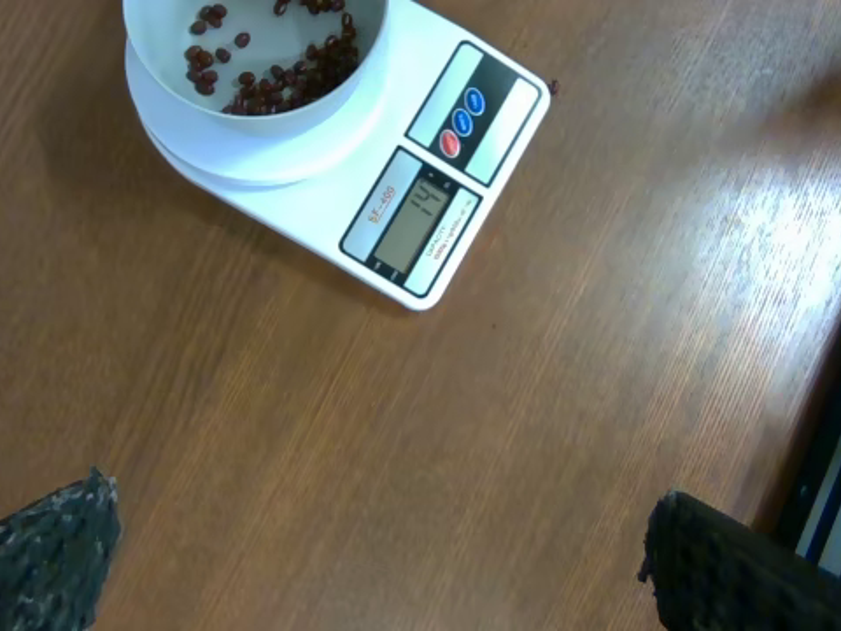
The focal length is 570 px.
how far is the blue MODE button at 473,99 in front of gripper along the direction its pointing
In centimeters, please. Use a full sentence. To be level with the blue MODE button at 473,99, the gripper must still advance 27.3 centimetres.
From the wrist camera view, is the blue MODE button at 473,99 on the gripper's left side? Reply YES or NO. NO
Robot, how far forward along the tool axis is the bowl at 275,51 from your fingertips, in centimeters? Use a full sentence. Only counting the approach direction, the bowl is forward of the fingertip plane by 25.8 centimetres.
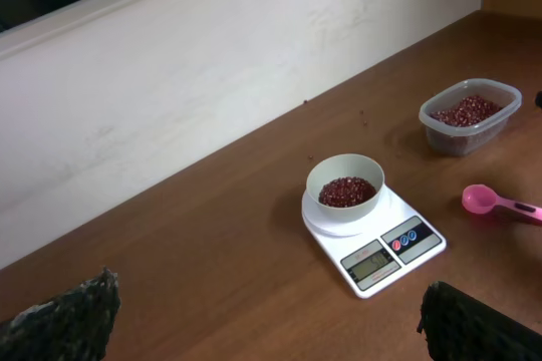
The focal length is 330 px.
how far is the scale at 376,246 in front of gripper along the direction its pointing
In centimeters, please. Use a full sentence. To be level with the scale, the gripper must still advance 32.4 centimetres.
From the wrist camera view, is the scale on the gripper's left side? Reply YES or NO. NO
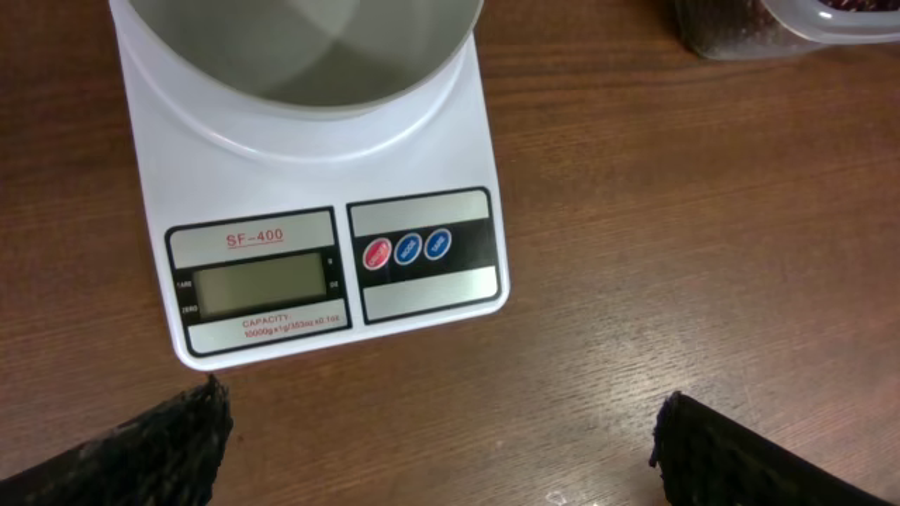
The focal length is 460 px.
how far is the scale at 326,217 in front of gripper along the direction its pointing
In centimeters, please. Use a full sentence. To be level with the scale, the gripper must still advance 11.8 centimetres.
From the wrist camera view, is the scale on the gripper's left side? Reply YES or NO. YES
